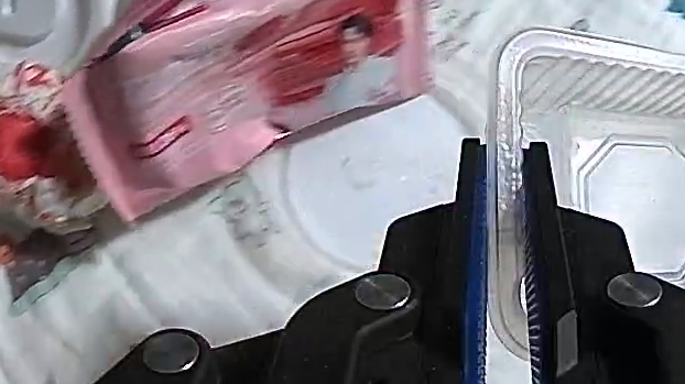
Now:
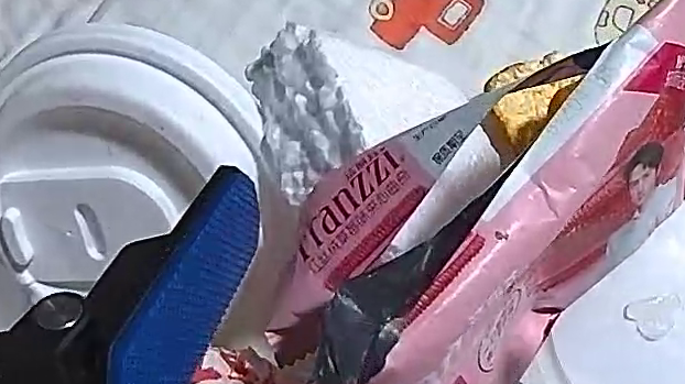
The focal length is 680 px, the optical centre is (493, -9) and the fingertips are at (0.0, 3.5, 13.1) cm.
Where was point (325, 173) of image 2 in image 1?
out of view
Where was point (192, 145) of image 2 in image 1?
out of view
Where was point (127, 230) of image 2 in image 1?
out of view
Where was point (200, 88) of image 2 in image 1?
out of view
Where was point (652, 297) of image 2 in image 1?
[368, 158]
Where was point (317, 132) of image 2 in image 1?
out of view
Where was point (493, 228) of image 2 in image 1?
[215, 4]
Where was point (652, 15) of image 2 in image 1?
out of view
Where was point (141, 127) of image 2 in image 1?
out of view
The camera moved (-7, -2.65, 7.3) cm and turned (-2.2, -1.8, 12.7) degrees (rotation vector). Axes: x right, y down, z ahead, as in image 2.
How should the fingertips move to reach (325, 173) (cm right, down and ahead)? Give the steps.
Match in image 1: out of view, so can't triangulate
Depth ≈ 14.0 cm
Right of the camera ≈ -3.6 cm
Down from the camera ≈ 3.9 cm
Offset = (right, down, depth) - fingertips = (-3.6, 3.9, 14.0) - (0.0, 3.5, 13.1) = (-3.6, 0.4, 0.9) cm
Would the fingertips close on that exact spot? maybe
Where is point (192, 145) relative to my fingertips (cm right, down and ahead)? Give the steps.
Match in image 1: out of view, so can't triangulate
Depth ≈ 14.2 cm
Right of the camera ≈ -6.9 cm
Down from the camera ≈ 3.5 cm
Offset = (right, down, depth) - fingertips = (-6.9, 3.5, 14.2) - (0.0, 3.5, 13.1) = (-6.9, 0.0, 1.1) cm
Would the fingertips close on that exact spot? no
